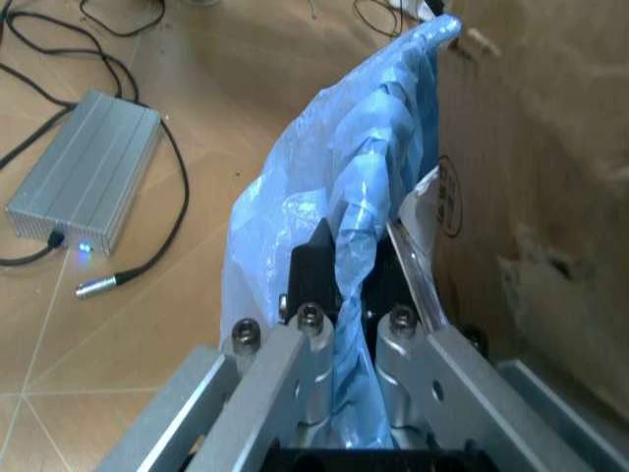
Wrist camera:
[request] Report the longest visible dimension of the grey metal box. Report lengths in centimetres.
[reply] 24.2 cm
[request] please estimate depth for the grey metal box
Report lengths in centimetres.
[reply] 51.1 cm
